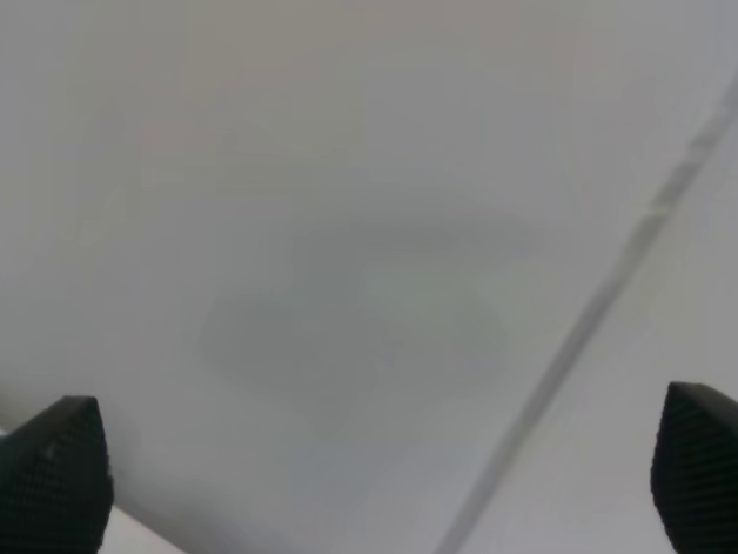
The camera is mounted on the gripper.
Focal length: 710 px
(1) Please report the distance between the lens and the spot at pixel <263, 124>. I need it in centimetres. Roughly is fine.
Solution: Approximately 42 centimeters.
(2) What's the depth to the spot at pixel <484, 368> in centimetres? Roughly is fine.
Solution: Approximately 44 centimeters.
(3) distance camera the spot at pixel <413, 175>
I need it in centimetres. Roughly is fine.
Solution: Approximately 41 centimeters.
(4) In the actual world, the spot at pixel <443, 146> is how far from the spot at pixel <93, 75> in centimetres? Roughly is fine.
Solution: Approximately 21 centimeters.
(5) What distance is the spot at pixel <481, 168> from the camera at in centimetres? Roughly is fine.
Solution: Approximately 40 centimeters.
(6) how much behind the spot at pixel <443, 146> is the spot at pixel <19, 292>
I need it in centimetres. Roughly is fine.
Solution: Approximately 7 centimeters.
